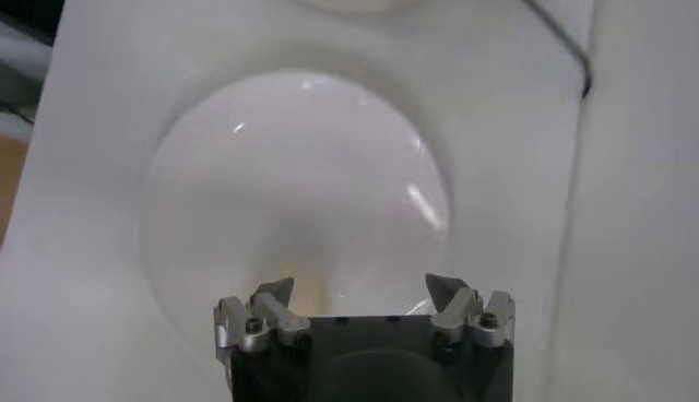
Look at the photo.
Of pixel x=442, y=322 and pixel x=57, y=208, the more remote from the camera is pixel x=57, y=208.
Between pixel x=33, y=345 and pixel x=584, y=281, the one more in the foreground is pixel x=33, y=345.
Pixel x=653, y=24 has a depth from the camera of 38.0 cm.
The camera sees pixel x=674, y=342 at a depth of 30.3 cm.
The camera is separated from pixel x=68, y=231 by 35.3 cm.
